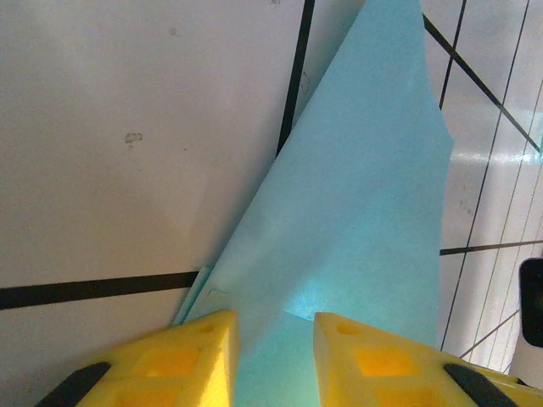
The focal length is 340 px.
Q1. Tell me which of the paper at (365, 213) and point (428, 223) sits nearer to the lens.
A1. the paper at (365, 213)

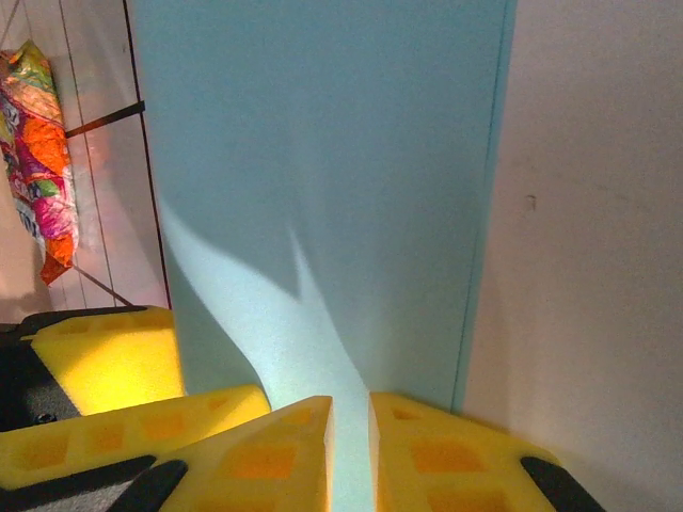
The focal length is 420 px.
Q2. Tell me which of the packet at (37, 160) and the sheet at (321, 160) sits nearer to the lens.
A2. the sheet

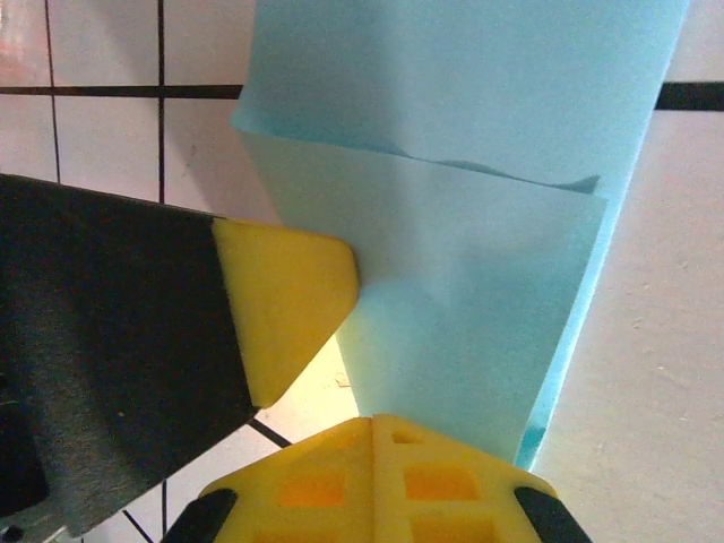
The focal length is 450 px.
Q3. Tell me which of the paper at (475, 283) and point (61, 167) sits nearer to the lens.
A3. the paper at (475, 283)

